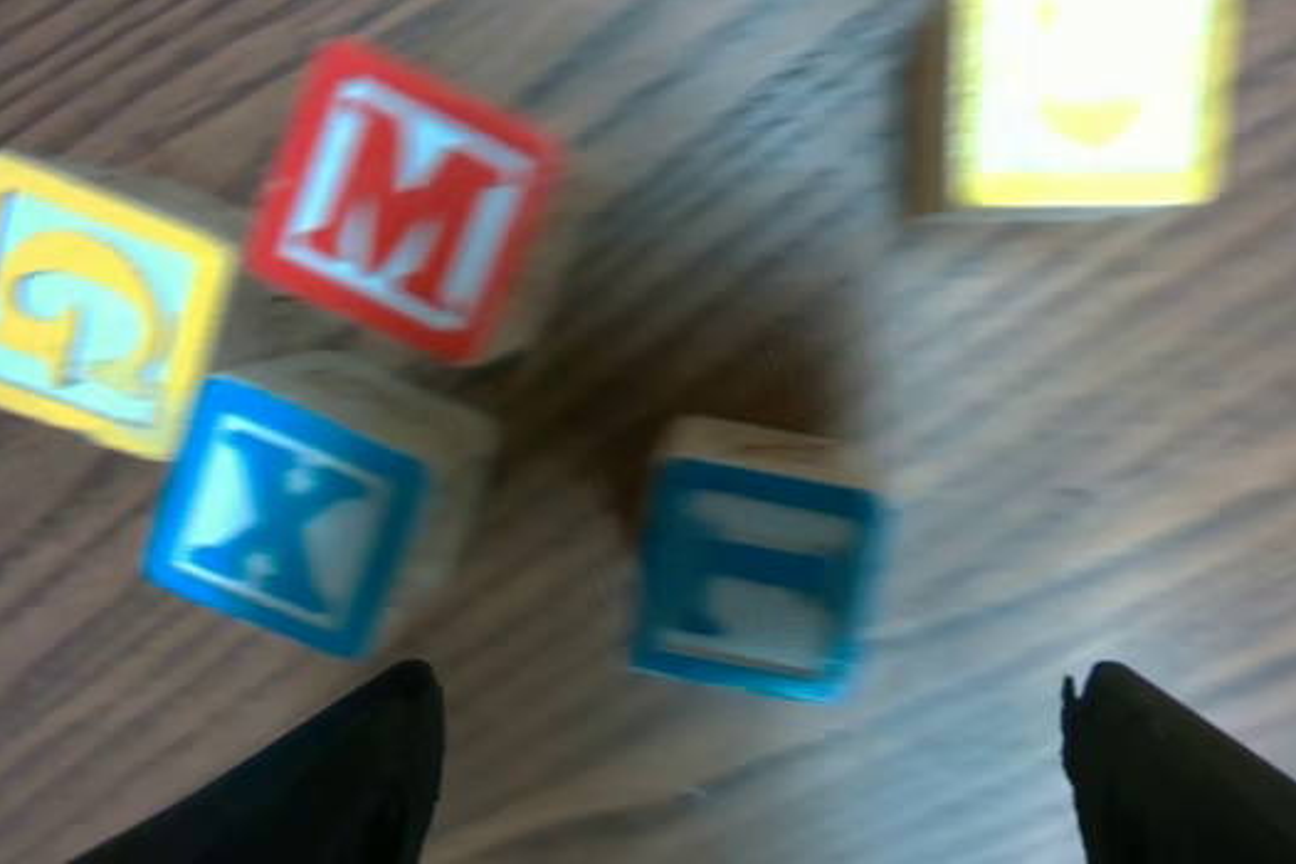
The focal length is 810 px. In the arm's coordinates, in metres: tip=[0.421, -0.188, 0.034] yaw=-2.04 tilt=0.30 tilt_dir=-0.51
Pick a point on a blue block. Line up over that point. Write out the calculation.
Blue block: at (751, 569)
Where the gripper would land: (741, 663)
Gap right in the picture ≈ 0.001 m
Gap up in the picture ≈ 0.014 m
Picture right, in the arm's axes = (cos(yaw), sin(yaw)) = (cos(-2.04), sin(-2.04)) = (-0.452, -0.892)
Picture up, in the arm's axes = (-sin(yaw), cos(yaw)) = (0.892, -0.452)
Move = gap right × picture right + gap up × picture up = 0.001 × (-0.452, -0.892) + 0.014 × (0.892, -0.452) = (0.012, -0.007) m
New position = tip + move = (0.421, -0.188) + (0.012, -0.007) = (0.433, -0.195) m
Distance to move = √(0.012² + (-0.007)²) = 0.014 m
Lined up before the move (within 0.02 m)? 0.014 < 0.02, so yes
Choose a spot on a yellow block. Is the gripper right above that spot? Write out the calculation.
Yellow block: at (1092, 87)
Where the gripper would land: (741, 663)
Gap right in the picture ≈ 0.040 m
Gap up in the picture ≈ 0.073 m
Picture right, in the arm's axes = (cos(yaw), sin(yaw)) = (cos(-2.04), sin(-2.04)) = (-0.452, -0.892)
Picture up, in the arm's axes = (-sin(yaw), cos(yaw)) = (0.892, -0.452)
Move = gap right × picture right + gap up × picture up = 0.040 × (-0.452, -0.892) + 0.073 × (0.892, -0.452) = (0.047, -0.069) m
New position = tip + move = (0.421, -0.188) + (0.047, -0.069) = (0.468, -0.257) m
Distance to move = √(0.047² + (-0.069)²) = 0.083 m
Lined up (within 0.02 m)? 0.083 ≥ 0.02, so no
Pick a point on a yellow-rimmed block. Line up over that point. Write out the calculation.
Yellow-rimmed block: at (92, 299)
Where the gripper would land: (741, 663)
Gap right in the picture ≈ -0.081 m
Gap up in the picture ≈ 0.047 m
Picture right, in the arm's axes = (cos(yaw), sin(yaw)) = (cos(-2.04), sin(-2.04)) = (-0.452, -0.892)
Picture up, in the arm's axes = (-sin(yaw), cos(yaw)) = (0.892, -0.452)
Move = gap right × picture right + gap up × picture up = -0.081 × (-0.452, -0.892) + 0.047 × (0.892, -0.452) = (0.079, 0.051) m
New position = tip + move = (0.421, -0.188) + (0.079, 0.051) = (0.500, -0.137) m
Distance to move = √(0.079² + 0.051²) = 0.094 m
Lined up before the move (within 0.02 m)? 0.094 ≥ 0.02, so no
